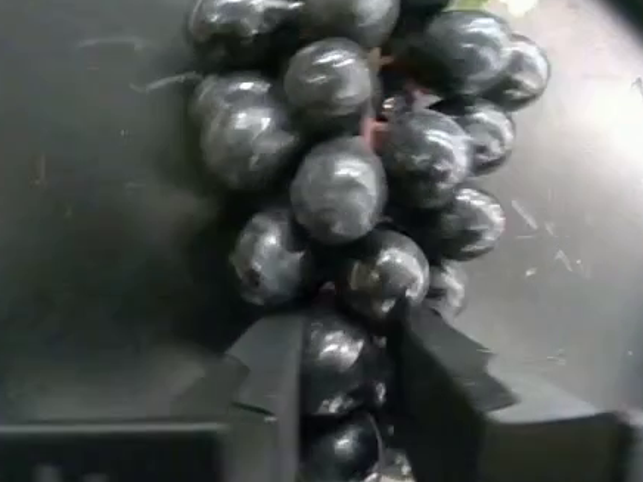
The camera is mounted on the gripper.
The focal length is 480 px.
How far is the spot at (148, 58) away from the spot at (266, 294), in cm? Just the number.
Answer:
6.9
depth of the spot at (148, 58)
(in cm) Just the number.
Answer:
11.8
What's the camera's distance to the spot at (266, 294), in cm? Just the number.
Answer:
9.3
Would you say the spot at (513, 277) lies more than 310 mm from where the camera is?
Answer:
No.
